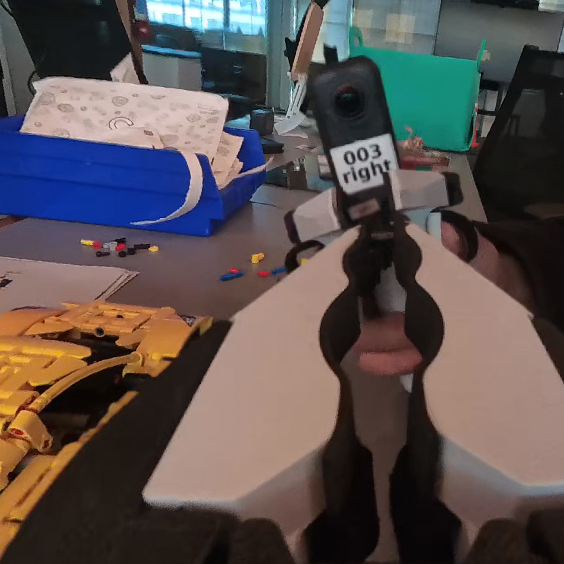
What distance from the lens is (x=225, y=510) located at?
0.067 meters

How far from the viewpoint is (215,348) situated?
0.305 feet

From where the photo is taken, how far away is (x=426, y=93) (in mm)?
1329

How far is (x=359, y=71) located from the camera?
273mm

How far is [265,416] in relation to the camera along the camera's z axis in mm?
78

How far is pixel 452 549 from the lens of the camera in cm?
20.7

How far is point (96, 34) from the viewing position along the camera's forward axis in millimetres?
1547

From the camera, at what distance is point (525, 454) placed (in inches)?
2.51

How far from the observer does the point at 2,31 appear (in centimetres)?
473.8
